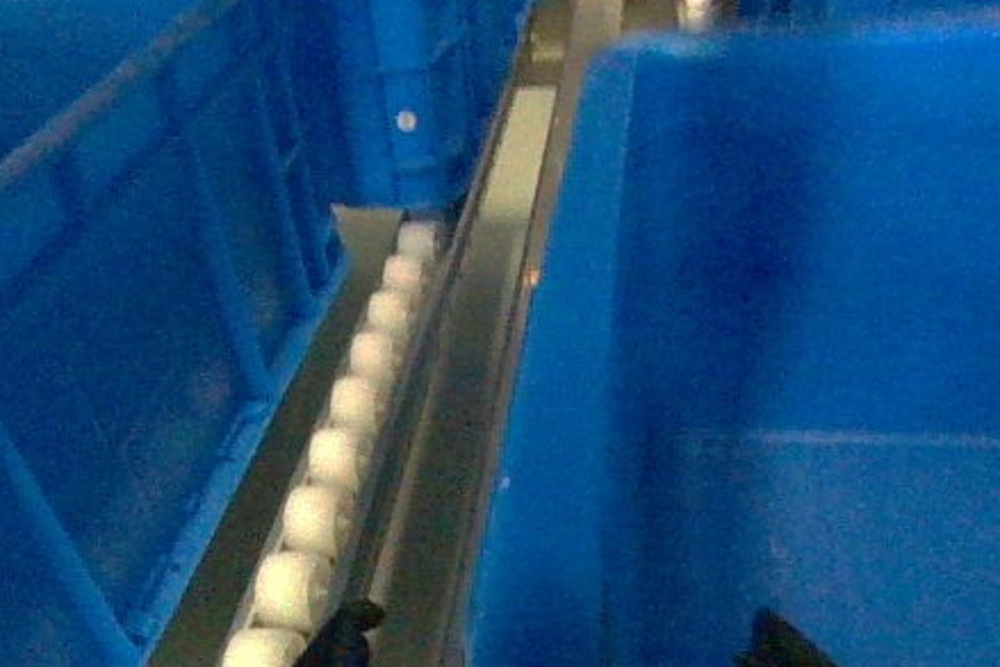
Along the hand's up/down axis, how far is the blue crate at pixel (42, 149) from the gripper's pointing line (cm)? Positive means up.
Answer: 1.0
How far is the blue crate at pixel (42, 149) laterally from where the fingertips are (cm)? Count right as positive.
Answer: -13.1
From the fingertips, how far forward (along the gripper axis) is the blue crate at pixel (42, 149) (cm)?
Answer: 19.2
